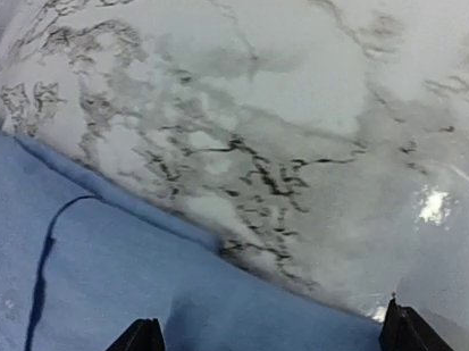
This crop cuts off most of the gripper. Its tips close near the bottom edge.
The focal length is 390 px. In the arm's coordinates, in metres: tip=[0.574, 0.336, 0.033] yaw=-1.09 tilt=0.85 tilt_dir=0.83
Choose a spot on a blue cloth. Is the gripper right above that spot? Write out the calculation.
Blue cloth: at (253, 349)
Going straight down, the gripper lands at: (274, 338)
Error right in the picture: about -0.006 m
Error up in the picture: about -0.003 m
Picture right, in the arm's axes = (cos(yaw), sin(yaw)) = (cos(-1.09), sin(-1.09)) = (0.462, -0.887)
Picture up, in the arm's axes = (-sin(yaw), cos(yaw)) = (0.887, 0.462)
Move = error right * picture right + error up * picture up = -0.006 * (0.462, -0.887) + (-0.003) * (0.887, 0.462) = (-0.005, 0.004) m
Target = tip + move = (0.574, 0.336) + (-0.005, 0.004) = (0.569, 0.340) m
Distance to move = sqrt((-0.005)^2 + 0.004^2) = 0.006 m
Lined up (within 0.02 m)? 0.006 < 0.02, so yes
